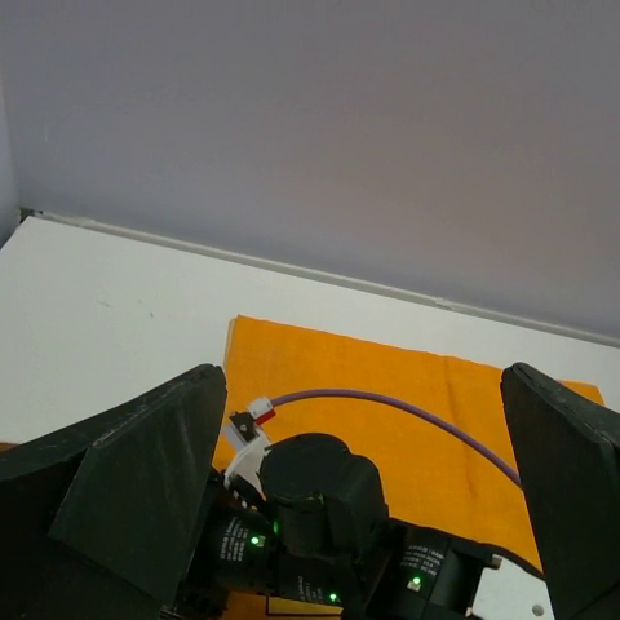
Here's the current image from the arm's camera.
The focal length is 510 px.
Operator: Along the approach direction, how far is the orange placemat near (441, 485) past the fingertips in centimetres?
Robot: Approximately 12.5 centimeters.
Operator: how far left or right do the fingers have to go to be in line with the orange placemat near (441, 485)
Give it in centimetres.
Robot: It's 7.0 centimeters right.
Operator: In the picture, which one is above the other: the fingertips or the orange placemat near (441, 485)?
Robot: In the picture, the fingertips are above the orange placemat near (441, 485).
